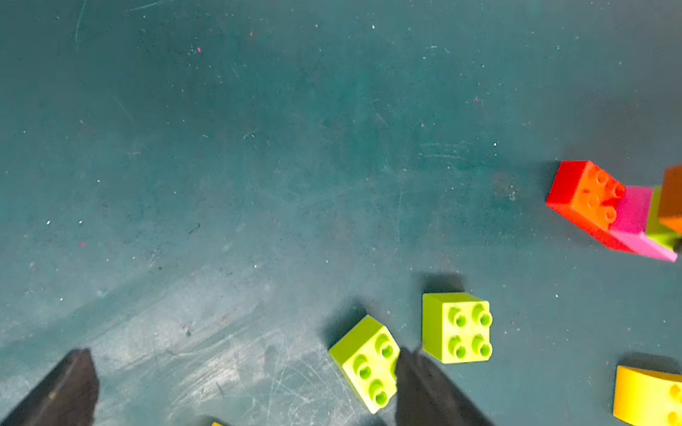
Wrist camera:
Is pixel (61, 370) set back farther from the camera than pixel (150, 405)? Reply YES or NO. NO
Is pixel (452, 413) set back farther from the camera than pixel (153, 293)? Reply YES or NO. NO
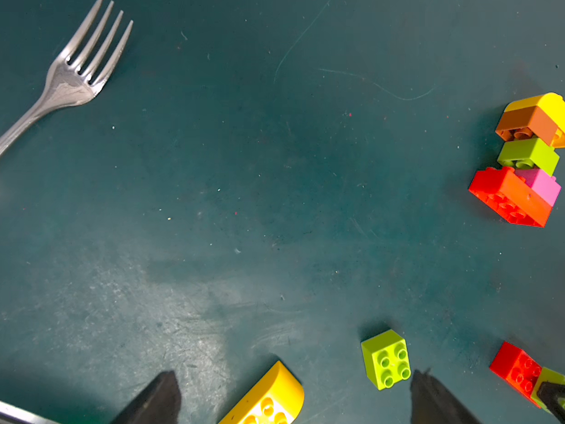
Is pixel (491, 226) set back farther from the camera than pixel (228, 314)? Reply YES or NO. YES
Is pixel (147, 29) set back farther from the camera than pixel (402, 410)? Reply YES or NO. NO
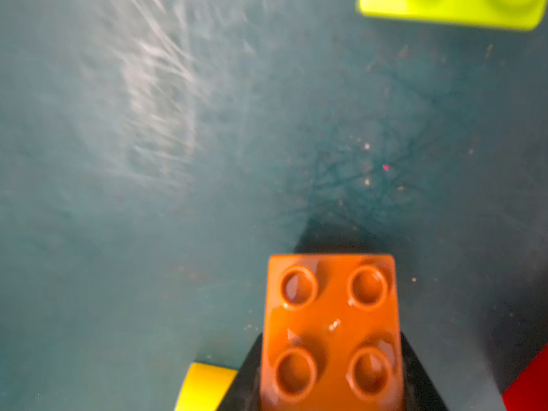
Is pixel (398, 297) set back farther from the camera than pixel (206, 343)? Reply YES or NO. NO
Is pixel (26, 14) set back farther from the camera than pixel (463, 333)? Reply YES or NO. NO
